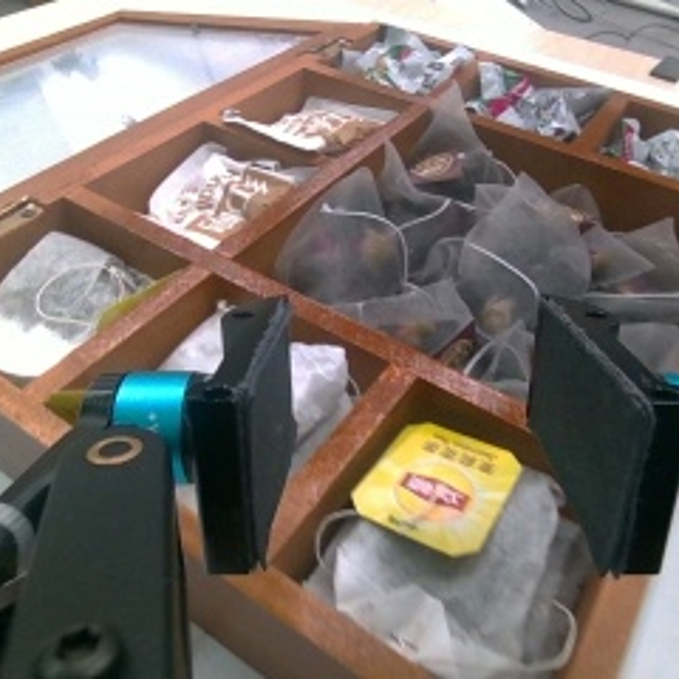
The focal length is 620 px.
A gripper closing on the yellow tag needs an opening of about 1.1 inches.
